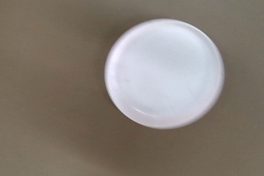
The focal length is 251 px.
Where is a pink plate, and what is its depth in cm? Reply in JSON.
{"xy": [165, 73], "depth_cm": 42.0}
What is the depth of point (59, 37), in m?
0.44
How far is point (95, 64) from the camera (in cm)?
44.2
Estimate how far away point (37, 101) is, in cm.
49.6
